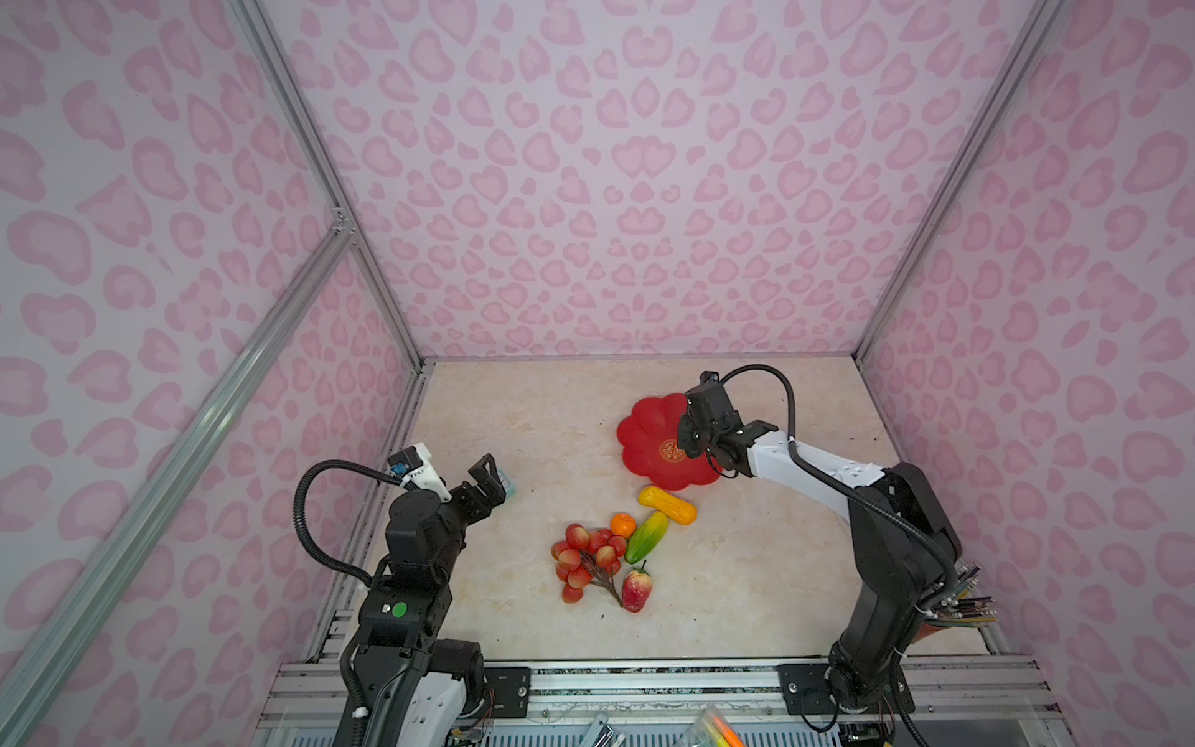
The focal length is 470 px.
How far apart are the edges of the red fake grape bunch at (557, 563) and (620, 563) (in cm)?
11.5
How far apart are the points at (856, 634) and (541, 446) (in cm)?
69.1
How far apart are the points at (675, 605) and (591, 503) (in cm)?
25.6
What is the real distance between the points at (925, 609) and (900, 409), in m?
0.71
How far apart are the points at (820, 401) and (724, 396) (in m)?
0.52
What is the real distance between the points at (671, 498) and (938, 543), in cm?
49.4
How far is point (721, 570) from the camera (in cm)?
87.9
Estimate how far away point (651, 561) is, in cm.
88.6
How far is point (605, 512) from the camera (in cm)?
95.3
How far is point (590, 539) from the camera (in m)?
0.84
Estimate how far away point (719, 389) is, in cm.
73.4
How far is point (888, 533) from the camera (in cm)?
48.3
